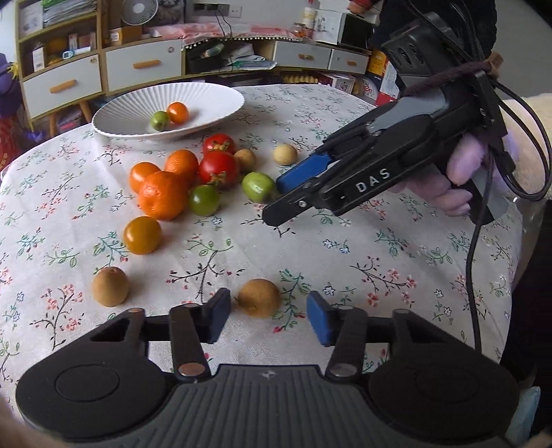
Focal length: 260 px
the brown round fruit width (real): 2.7 cm
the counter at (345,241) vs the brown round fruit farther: the counter
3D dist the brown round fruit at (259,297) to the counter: 10.2 cm
